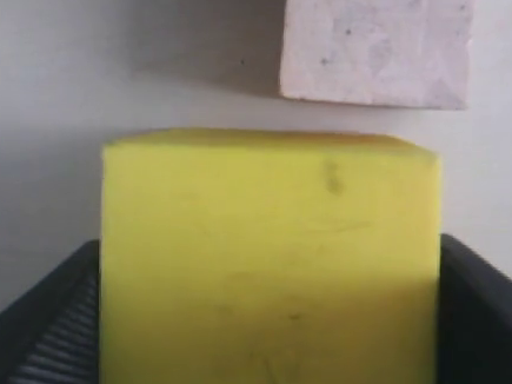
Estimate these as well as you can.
1. Is the horizontal gap from the tiny wood cube at (380, 2) to the right edge bigger than half the image width?
no
2. Which would be the incorrect pick if the instruction was 'take the one on the right in this view', the yellow cube at (271, 259) or the tiny wood cube at (380, 2)?
the yellow cube
